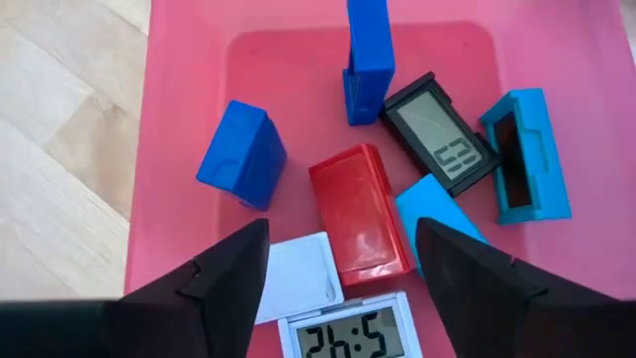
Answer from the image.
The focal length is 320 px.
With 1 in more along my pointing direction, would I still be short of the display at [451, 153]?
yes
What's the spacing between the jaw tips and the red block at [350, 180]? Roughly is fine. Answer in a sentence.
The gap between the jaw tips and the red block at [350, 180] is about 5 cm.
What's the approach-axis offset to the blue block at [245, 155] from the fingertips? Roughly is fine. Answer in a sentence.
The gripper's remaining advance to be level with the blue block at [245, 155] is 2 cm.
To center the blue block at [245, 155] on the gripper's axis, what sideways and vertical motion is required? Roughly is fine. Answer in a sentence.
To line the gripper up with the blue block at [245, 155] in its own frame, it should move 4 cm left and 2 cm up.
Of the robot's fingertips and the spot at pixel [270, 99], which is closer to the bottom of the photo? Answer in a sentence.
The robot's fingertips are nearer the bottom of the photo than the spot at pixel [270, 99].
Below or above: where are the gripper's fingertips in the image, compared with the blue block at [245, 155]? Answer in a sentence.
The gripper's fingertips appear below the blue block at [245, 155] in the image.
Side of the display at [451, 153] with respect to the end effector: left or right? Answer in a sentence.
To line up with the display at [451, 153], the gripper must shift right.
